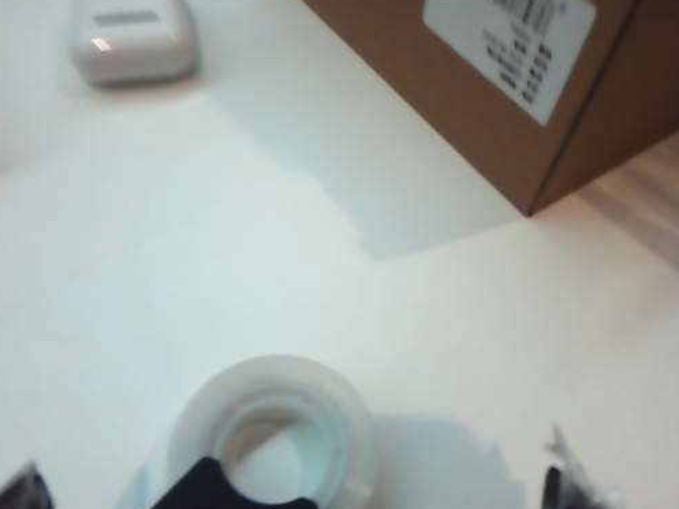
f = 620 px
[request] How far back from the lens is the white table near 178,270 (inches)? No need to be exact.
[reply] 7in
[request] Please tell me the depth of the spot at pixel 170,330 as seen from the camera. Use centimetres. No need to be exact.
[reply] 17cm
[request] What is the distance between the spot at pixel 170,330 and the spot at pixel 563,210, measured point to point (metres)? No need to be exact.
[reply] 0.13m
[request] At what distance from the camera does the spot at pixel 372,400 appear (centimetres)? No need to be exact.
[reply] 16cm
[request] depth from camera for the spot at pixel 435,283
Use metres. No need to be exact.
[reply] 0.19m
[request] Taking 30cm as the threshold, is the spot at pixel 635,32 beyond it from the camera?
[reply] no
